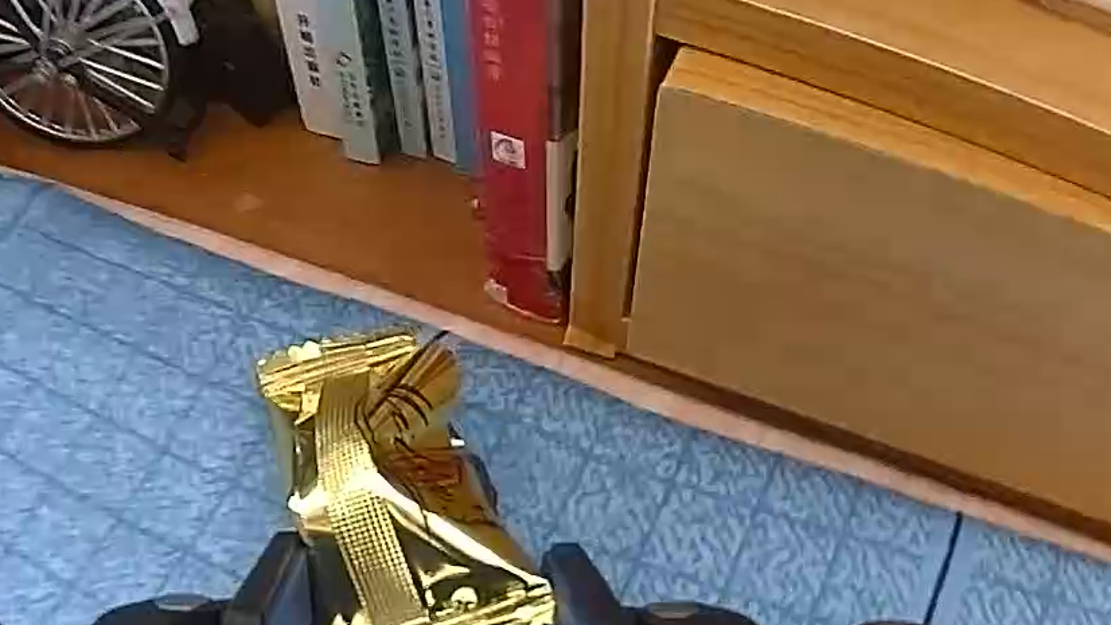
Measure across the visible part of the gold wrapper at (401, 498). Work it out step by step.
Actual span: about 2.7 cm
Edges: (297, 524), (484, 479)
Span in the image = sqrt((484 - 297)^2 + (524 - 479)^2) = 192 px
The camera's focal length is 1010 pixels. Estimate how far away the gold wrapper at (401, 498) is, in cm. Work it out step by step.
Depth = focal length * actual span / span in the image = 1010 * 2.7 / 192 = 14.2 cm
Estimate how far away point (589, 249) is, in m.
0.204
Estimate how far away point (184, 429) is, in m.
0.184
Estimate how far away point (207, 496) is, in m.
0.176
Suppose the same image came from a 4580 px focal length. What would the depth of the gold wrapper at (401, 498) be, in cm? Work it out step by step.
Depth = focal length * actual span / span in the image = 4580 * 2.7 / 192 = 64.4 cm
